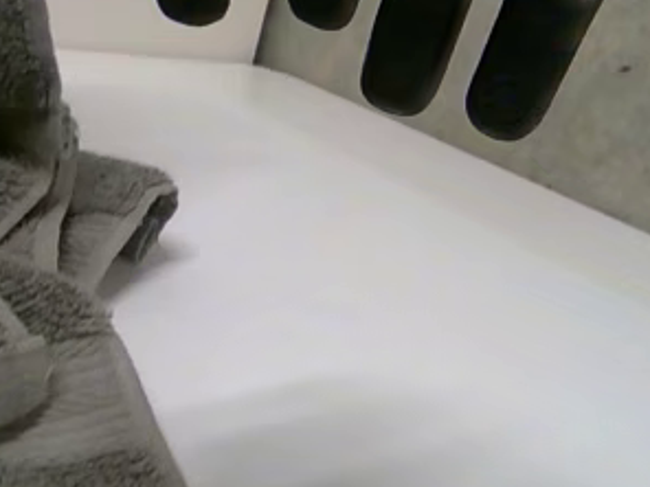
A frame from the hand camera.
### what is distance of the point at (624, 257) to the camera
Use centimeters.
It's about 57.3 centimeters away.

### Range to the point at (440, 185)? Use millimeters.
Somewhere near 617 millimeters.

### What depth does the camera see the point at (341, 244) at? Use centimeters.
Depth: 45.4 centimeters.

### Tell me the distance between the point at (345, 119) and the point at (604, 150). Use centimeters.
Estimated: 20.3 centimeters.

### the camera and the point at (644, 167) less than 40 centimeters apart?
no

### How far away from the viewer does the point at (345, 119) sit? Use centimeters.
Around 73.9 centimeters.

